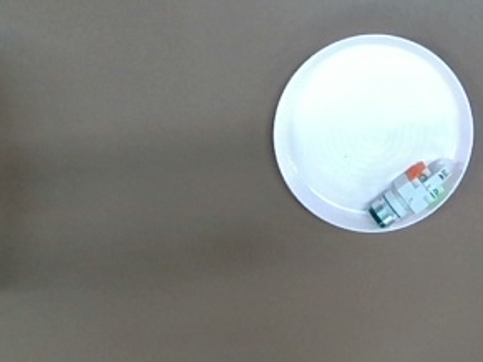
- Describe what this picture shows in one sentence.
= A round white plate sits on a plain brownish-grey surface, with a small white, grey, orange and green object resting near its lower-right edge.
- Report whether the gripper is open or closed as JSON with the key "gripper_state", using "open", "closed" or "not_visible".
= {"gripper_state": "not_visible"}
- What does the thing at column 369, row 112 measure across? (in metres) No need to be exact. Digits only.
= 0.19
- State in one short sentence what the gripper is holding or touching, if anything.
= No gripper is visible in the photo, and nothing is seen being held.
